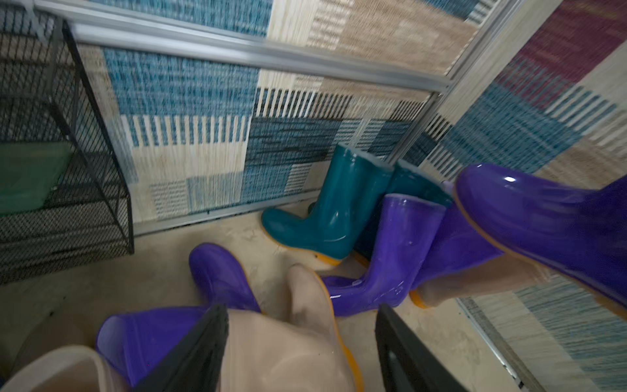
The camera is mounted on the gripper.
side offset the short teal boot @ 358,177: 0.121 m right
side offset the low purple boot @ 410,221: 0.227 m right
end effector to the short teal boot @ 358,177 axial: 0.383 m
TCP to the low purple boot @ 410,221 along tool axis: 0.324 m
